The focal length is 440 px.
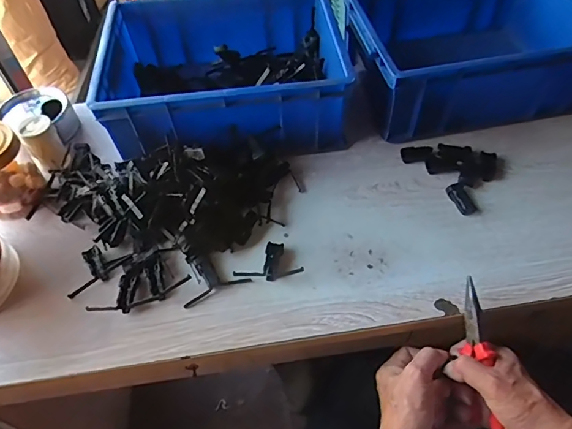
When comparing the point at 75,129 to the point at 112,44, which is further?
the point at 75,129

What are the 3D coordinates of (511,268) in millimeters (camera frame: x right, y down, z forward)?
(272, 65, 532)

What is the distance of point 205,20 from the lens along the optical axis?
0.72m

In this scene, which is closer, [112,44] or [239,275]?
[239,275]

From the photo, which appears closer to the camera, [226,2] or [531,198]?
[531,198]

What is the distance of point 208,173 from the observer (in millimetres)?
543

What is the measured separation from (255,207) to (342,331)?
194 mm

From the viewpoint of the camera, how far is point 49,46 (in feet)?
5.89

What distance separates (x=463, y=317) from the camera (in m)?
0.49

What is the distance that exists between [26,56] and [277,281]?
174.2 cm

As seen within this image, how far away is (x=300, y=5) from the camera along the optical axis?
2.354 feet

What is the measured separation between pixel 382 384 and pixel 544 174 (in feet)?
1.25

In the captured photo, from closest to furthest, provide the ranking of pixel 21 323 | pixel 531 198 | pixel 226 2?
1. pixel 21 323
2. pixel 531 198
3. pixel 226 2

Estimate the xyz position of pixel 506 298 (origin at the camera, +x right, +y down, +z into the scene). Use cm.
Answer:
(25.3, 9.6, 50.7)

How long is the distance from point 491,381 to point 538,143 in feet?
1.25

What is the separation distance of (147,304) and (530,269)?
45.8cm

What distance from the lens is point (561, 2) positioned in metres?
0.65

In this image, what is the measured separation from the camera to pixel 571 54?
0.58 m

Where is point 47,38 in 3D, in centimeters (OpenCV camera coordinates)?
(-96.4, -71.3, 177.9)

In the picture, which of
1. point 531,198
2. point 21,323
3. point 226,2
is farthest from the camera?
point 226,2

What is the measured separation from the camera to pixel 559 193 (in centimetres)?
60.0

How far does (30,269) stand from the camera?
55.6 cm

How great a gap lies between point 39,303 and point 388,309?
1.344 feet
